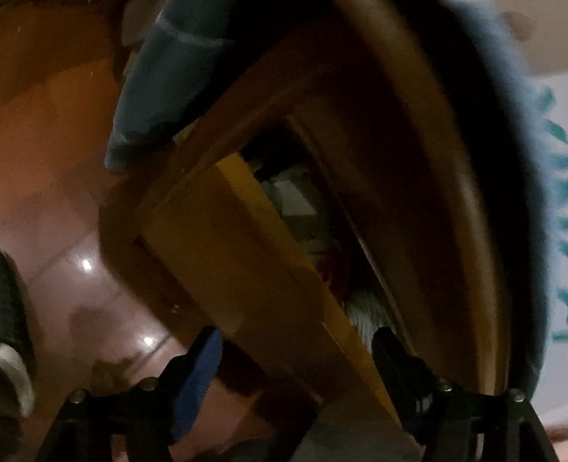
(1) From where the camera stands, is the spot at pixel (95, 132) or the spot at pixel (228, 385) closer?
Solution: The spot at pixel (95, 132) is the nearer one.
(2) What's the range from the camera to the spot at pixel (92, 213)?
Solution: Roughly 13.8 inches.
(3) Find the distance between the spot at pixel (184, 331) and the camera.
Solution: The spot at pixel (184, 331) sits about 17.4 inches away.
